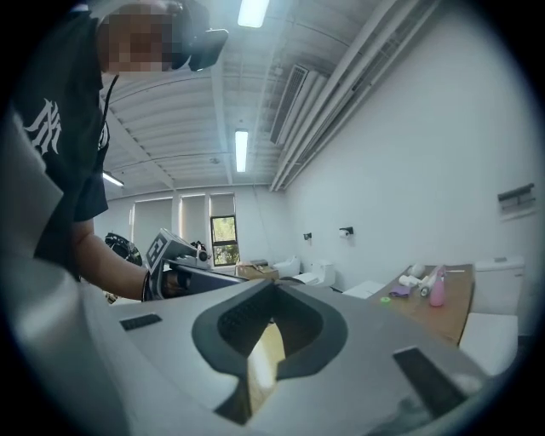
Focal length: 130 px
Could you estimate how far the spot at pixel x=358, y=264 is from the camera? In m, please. 1.33 m
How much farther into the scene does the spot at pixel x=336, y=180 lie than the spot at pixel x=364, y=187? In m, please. 0.39 m
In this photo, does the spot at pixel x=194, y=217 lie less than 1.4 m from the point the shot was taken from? No
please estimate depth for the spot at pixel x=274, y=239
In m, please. 3.17 m
